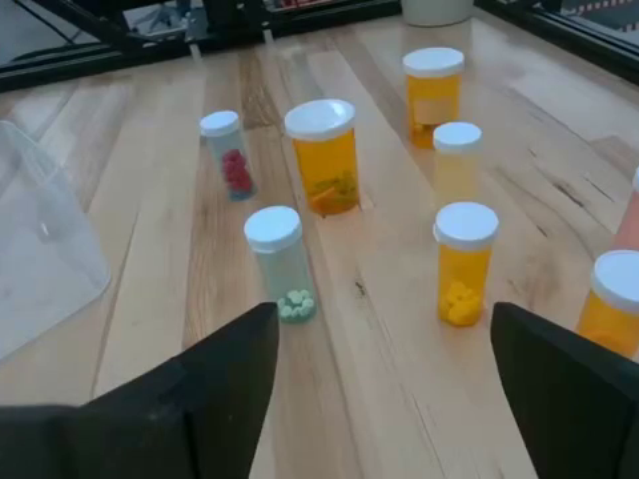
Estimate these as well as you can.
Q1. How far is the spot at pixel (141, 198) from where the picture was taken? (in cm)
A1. Approx. 35.8 cm

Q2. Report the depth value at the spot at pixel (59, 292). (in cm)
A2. Approx. 28.5 cm

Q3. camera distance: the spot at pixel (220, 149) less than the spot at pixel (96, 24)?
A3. Yes

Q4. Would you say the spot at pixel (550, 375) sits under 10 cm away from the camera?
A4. Yes

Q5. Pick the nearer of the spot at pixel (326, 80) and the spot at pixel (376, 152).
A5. The spot at pixel (376, 152)

